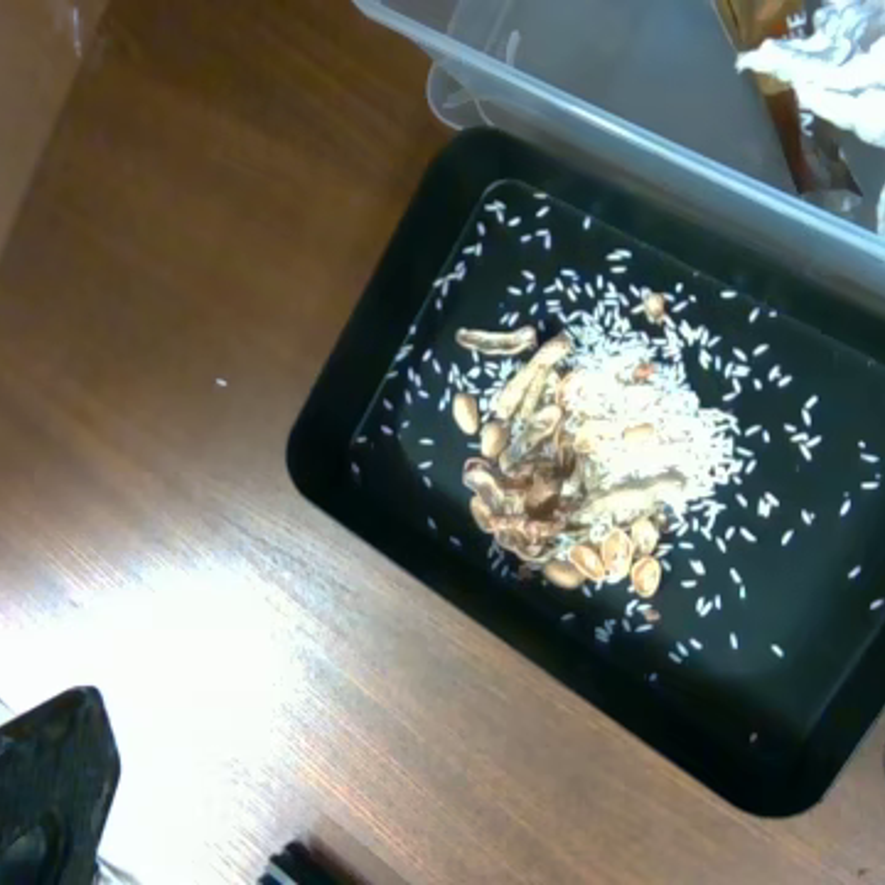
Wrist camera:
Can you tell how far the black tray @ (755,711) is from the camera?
0.340 m.

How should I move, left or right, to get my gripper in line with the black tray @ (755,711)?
Right.

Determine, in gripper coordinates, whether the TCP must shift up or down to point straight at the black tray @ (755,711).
Down.

